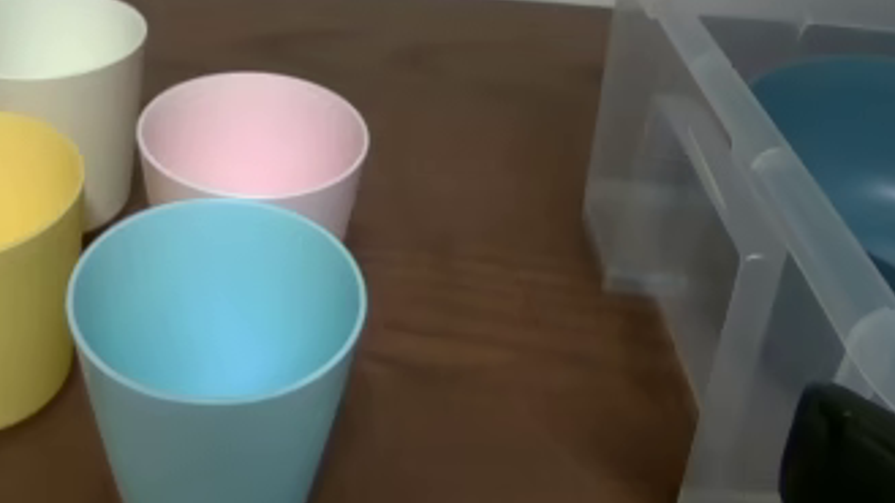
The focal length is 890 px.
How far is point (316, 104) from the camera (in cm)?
32.1
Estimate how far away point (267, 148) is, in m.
0.336
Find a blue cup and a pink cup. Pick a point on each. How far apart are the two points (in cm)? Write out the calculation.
Blue cup: pixel (216, 286), depth ≈ 27.2 cm
Pink cup: pixel (246, 134), depth ≈ 33.5 cm
Difference across the image ≈ 4.6 cm
Depth difference = 33.5 - 27.2 = 6.3 cm
Distance = √(difference across the image² + depth difference²) = √(4.6² + 6.3²) = 7.8 cm
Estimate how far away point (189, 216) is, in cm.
25.8
